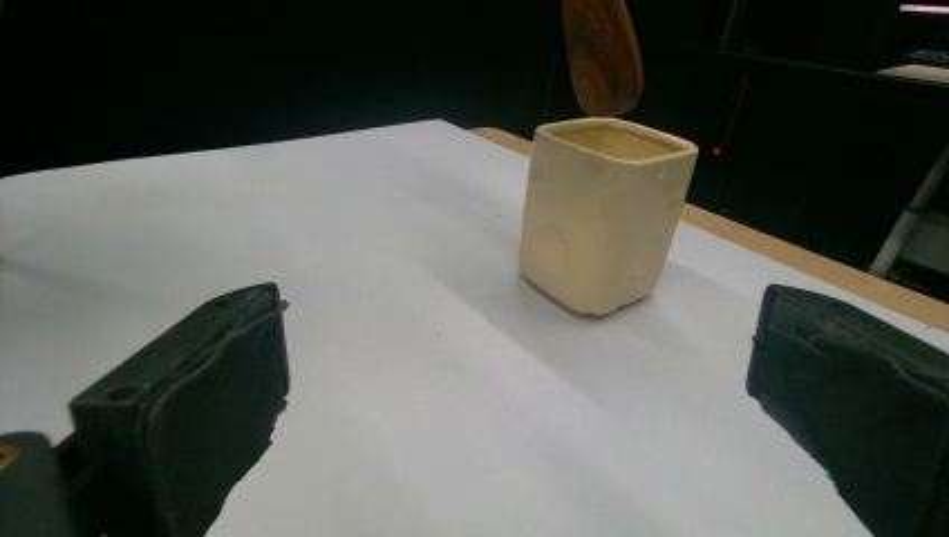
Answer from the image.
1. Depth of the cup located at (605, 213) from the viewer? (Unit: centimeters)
about 27.8 centimeters
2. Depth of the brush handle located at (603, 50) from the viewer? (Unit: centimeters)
about 21.5 centimeters
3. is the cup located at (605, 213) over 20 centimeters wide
no
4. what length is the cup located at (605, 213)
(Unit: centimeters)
about 13.7 centimeters
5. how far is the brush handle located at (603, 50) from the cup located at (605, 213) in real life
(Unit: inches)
about 3.7 inches
